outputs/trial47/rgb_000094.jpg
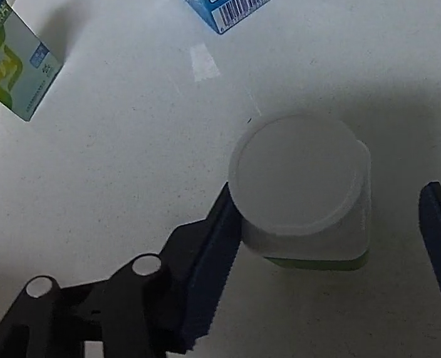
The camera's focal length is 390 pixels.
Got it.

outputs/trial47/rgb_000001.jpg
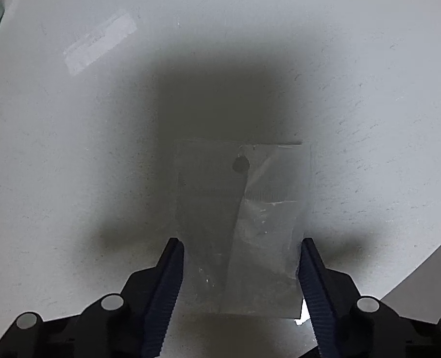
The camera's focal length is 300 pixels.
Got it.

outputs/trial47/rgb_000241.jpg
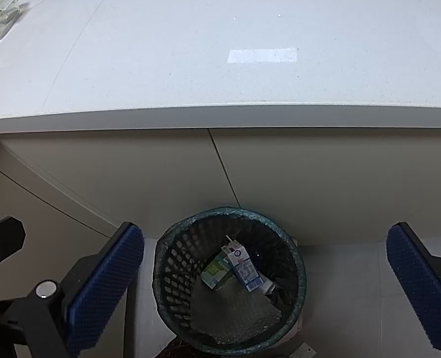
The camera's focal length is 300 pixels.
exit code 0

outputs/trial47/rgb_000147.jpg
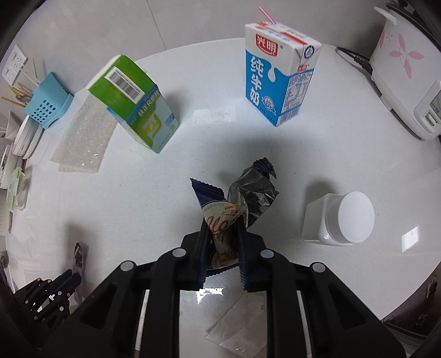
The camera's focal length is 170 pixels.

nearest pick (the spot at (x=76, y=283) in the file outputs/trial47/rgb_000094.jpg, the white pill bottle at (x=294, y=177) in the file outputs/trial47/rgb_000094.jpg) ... white pill bottle at (x=294, y=177) in the file outputs/trial47/rgb_000094.jpg
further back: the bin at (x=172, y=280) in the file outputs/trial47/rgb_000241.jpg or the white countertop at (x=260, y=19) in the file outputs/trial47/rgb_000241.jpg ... bin
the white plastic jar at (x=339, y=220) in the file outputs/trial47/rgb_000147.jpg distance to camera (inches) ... 4
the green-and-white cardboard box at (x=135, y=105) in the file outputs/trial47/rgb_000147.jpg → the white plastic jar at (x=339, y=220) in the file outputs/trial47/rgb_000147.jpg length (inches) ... 7
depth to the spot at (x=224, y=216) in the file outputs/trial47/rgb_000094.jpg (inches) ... 4
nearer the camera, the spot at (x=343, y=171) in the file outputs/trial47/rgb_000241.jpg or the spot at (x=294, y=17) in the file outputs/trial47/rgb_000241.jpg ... spot at (x=294, y=17) in the file outputs/trial47/rgb_000241.jpg
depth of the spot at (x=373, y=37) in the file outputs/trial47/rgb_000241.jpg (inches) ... 11
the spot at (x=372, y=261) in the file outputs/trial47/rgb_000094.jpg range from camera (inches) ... 6
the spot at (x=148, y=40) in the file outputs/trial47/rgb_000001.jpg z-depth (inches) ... 6
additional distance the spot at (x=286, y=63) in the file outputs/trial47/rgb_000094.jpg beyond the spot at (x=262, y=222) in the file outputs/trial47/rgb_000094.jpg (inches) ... 4
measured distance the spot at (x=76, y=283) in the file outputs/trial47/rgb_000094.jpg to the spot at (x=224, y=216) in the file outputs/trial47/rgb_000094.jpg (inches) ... 5
